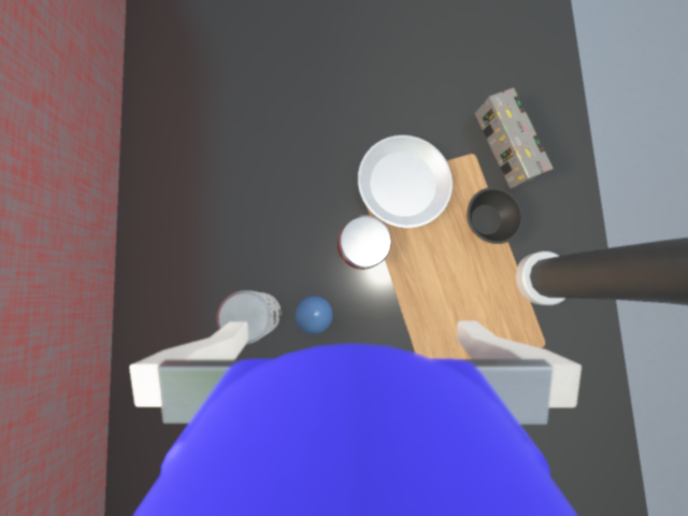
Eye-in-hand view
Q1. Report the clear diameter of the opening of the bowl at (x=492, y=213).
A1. 3 inches

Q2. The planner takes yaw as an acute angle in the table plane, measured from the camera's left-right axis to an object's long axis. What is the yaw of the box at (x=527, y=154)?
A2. 67°

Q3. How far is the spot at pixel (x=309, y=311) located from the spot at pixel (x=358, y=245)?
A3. 5 inches

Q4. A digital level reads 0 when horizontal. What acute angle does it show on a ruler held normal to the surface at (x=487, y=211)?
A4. 89°

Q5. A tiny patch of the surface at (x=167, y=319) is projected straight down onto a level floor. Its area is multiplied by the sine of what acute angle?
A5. 90°

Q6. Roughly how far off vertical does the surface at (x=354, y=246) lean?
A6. 90°

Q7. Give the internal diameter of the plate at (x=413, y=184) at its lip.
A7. 6 inches

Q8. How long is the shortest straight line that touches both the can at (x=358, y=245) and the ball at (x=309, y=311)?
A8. 3 inches

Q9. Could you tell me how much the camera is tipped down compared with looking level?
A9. 81°

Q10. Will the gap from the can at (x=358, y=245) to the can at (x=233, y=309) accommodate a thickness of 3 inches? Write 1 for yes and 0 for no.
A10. 1

